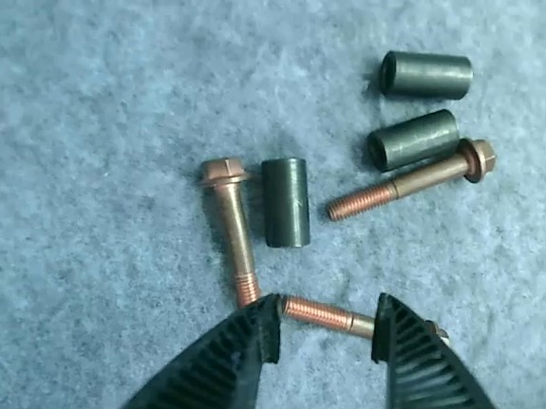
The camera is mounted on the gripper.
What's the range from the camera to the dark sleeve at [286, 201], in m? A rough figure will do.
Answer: 0.16 m.
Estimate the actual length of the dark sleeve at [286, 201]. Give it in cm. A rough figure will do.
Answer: 3 cm.
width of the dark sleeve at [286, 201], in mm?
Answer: 17 mm.
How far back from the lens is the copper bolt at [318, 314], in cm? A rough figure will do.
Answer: 18 cm.
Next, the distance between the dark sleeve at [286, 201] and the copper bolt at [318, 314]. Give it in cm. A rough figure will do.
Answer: 5 cm.
